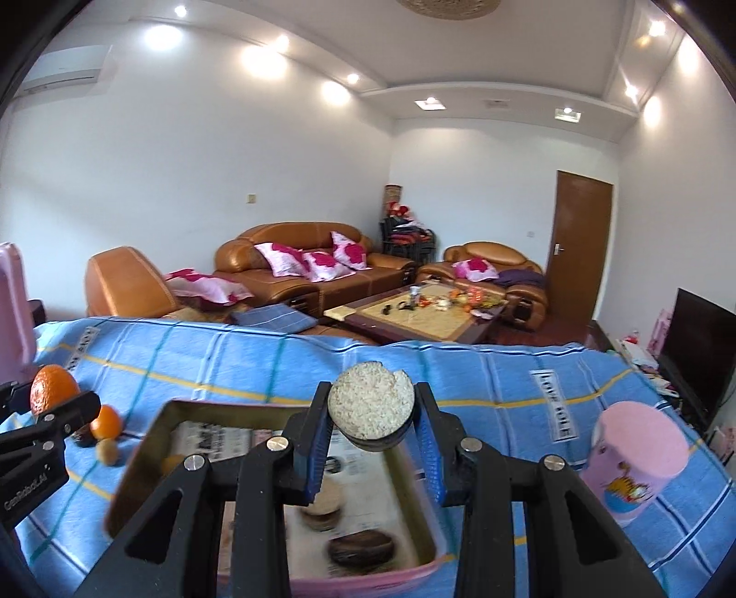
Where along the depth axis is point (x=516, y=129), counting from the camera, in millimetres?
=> 3054
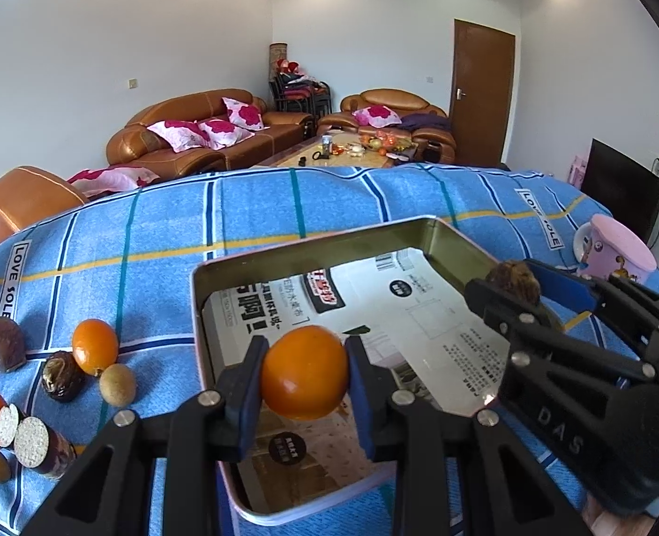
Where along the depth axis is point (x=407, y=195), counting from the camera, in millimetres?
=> 275
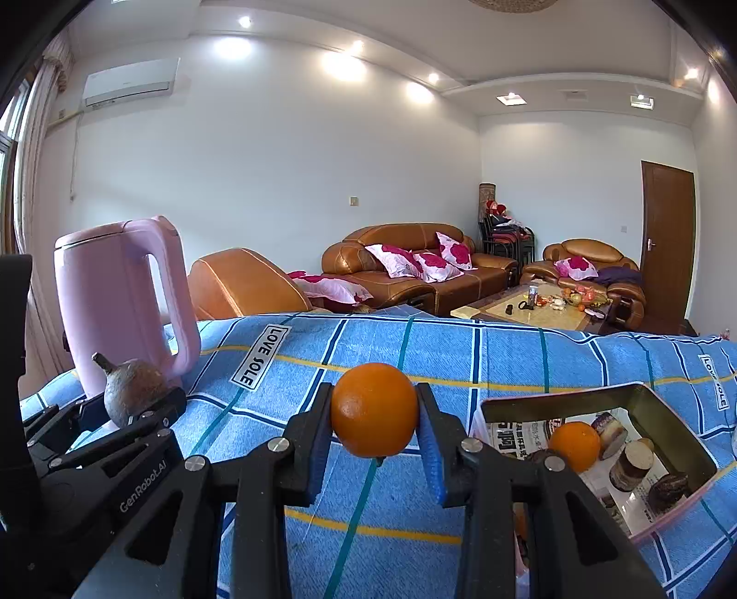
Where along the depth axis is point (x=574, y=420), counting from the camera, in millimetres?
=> 207
